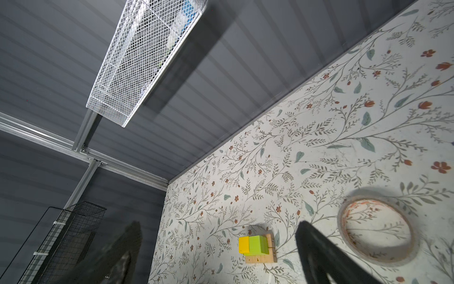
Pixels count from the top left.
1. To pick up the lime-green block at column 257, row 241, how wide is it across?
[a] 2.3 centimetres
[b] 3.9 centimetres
b
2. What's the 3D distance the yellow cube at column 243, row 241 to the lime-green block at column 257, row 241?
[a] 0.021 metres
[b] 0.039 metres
b
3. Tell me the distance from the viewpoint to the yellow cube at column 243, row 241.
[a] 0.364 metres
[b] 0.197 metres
a
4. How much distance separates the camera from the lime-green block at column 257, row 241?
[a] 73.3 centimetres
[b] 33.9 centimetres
b
